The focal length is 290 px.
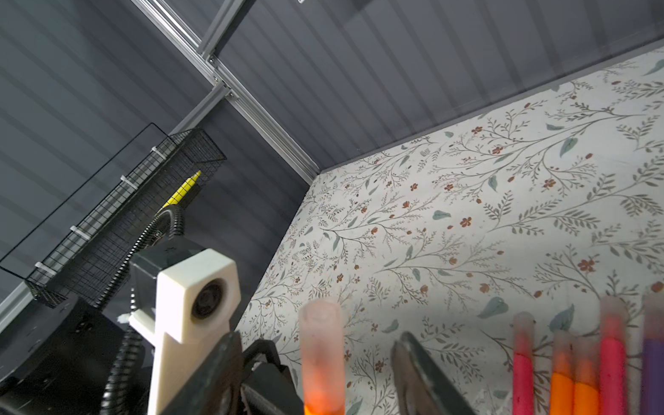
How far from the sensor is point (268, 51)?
67.3cm

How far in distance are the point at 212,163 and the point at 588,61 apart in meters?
0.721

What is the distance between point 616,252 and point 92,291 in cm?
78.7

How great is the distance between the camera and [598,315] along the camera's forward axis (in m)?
0.273

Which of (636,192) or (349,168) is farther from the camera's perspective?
(349,168)

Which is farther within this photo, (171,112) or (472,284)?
(171,112)

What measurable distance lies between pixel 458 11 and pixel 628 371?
1.588ft

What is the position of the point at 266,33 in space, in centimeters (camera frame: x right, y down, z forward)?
(-15.5, -38.5, 63.8)

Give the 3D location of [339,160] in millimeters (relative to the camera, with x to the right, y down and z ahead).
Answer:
(18, -140, 886)

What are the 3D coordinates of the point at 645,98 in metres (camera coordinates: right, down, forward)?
(0.377, -0.125, 0.355)

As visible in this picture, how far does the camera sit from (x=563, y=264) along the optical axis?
0.314 metres

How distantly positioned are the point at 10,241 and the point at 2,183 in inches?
3.91

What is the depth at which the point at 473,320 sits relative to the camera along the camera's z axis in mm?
341

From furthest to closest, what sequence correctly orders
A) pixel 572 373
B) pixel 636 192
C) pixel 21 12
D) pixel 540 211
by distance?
1. pixel 21 12
2. pixel 540 211
3. pixel 636 192
4. pixel 572 373

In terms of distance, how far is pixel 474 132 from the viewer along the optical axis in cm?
52.6

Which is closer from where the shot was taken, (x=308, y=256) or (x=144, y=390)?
(x=144, y=390)

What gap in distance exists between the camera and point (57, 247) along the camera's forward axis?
1.662 feet

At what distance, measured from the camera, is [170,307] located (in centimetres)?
12.7

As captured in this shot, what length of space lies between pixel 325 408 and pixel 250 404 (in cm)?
7.4

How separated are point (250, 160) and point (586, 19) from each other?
0.742m

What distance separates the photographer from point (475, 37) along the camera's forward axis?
49.0 centimetres

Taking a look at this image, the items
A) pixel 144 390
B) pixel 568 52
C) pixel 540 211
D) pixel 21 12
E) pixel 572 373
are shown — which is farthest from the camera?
pixel 21 12

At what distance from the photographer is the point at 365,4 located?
512 millimetres
